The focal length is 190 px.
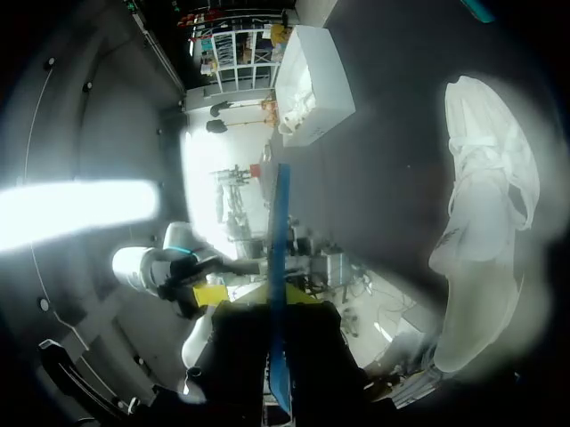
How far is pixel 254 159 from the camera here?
15.344 feet

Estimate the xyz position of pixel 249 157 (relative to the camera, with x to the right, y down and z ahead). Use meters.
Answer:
(-0.743, -1.492, 4.661)

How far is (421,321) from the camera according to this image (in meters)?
0.654

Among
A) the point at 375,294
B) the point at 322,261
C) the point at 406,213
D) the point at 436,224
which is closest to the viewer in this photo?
the point at 436,224

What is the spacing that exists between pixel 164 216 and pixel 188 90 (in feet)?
12.359

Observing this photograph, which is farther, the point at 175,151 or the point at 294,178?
the point at 175,151

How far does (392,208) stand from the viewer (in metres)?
0.310

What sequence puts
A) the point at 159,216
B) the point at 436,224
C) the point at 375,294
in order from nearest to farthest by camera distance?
the point at 436,224 < the point at 375,294 < the point at 159,216

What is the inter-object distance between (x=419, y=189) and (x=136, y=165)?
4.313 meters

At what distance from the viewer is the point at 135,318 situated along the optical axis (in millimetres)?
2122

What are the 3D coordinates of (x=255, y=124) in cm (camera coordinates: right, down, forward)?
(-62.5, -241.9, 457.8)

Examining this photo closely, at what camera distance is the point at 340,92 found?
340 mm

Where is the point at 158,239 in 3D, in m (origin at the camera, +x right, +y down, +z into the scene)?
(-2.816, 0.568, 3.765)

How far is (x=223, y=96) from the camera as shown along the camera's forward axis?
4.333 metres

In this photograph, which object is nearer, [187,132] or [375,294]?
[375,294]

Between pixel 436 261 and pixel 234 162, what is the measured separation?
4.923 meters

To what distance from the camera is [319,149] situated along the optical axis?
2.011 feet

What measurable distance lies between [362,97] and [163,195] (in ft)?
16.437

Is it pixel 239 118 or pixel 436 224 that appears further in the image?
pixel 239 118

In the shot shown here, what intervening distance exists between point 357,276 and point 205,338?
5.825 feet

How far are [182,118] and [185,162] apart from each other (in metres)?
1.356

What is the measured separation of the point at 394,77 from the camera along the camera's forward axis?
8.17 inches

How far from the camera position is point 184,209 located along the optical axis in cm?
467.8
